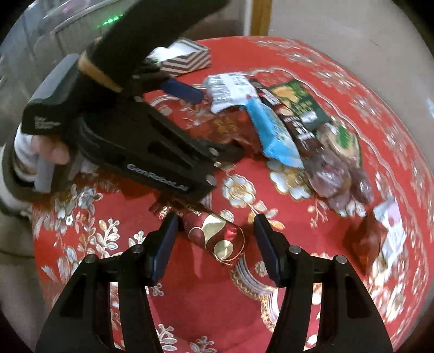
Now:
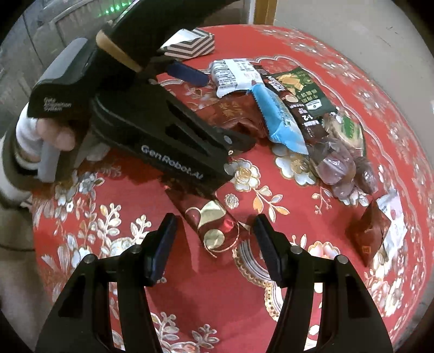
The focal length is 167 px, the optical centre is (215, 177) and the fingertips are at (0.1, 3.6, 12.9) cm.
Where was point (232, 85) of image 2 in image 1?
[227, 100]
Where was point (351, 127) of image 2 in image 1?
[346, 137]
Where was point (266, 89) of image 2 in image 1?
[260, 103]
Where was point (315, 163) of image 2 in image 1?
[310, 176]
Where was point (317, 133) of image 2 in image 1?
[312, 145]
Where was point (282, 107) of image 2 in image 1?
[276, 121]
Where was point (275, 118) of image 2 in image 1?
[268, 133]
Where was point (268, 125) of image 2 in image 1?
[261, 140]
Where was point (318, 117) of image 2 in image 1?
[313, 130]
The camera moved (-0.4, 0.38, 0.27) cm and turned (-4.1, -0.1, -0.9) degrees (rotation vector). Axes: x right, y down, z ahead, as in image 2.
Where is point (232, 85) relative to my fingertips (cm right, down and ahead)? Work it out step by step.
Match in image 1: (227, 100)
Lens distortion: too large to triangulate
Estimated depth ≈ 16.4 cm
Right of the camera ≈ 1.9 cm
Down from the camera ≈ -10.2 cm
Offset = (right, down, depth) - fingertips = (1.9, -10.2, 16.4) - (0.1, 3.6, 12.9) = (1.8, -13.8, 3.5) cm
Between the fingers? no
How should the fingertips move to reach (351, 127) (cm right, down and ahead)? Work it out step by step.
Match in image 1: (346, 137)
Lens distortion: too large to triangulate
Estimated depth ≈ 14.1 cm
Right of the camera ≈ 15.9 cm
Down from the camera ≈ -5.9 cm
Offset = (right, down, depth) - fingertips = (15.9, -5.9, 14.1) - (0.1, 3.6, 12.9) = (15.8, -9.5, 1.2) cm
Between the fingers? no
